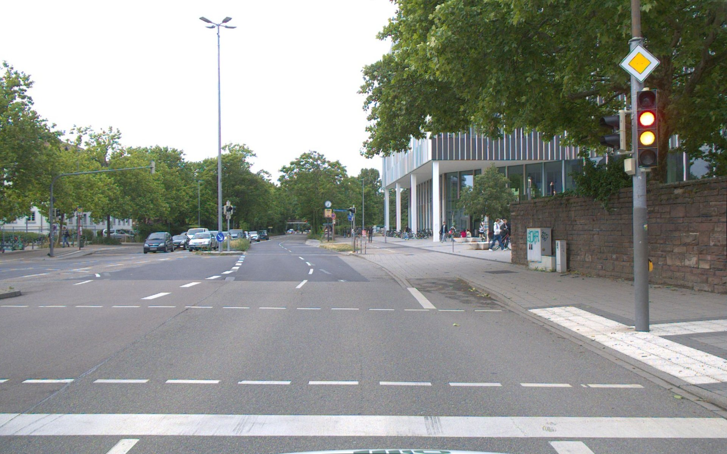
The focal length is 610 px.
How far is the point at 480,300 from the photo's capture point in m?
13.7

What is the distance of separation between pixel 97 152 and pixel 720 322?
67.6 m

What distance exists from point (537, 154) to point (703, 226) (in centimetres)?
5281

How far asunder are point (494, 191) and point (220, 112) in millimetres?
21037

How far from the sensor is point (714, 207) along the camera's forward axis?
41.9ft

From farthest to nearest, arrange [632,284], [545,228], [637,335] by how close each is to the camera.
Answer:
1. [545,228]
2. [632,284]
3. [637,335]

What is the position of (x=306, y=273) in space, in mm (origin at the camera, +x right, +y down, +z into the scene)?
(-2285, 1733, 22099)

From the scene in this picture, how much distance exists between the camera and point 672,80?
20.0 m

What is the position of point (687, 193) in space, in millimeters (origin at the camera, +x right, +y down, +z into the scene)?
(7072, -624, 13589)

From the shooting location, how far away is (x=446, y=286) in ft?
55.5

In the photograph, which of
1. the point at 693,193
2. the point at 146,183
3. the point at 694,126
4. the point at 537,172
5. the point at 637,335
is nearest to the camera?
the point at 637,335

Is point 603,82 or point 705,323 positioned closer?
point 705,323

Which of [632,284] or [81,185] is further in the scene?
[81,185]

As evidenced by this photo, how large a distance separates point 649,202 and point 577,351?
8579mm

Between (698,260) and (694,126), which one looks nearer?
(698,260)

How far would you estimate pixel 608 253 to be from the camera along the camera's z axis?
672 inches

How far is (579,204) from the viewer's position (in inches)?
731

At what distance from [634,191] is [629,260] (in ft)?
5.63

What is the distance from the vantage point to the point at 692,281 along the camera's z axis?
13.6m

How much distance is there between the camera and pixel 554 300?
12883 millimetres

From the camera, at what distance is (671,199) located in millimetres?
14182

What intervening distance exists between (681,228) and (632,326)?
5480mm

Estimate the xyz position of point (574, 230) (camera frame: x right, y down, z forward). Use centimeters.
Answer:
(636, 21, 1894)
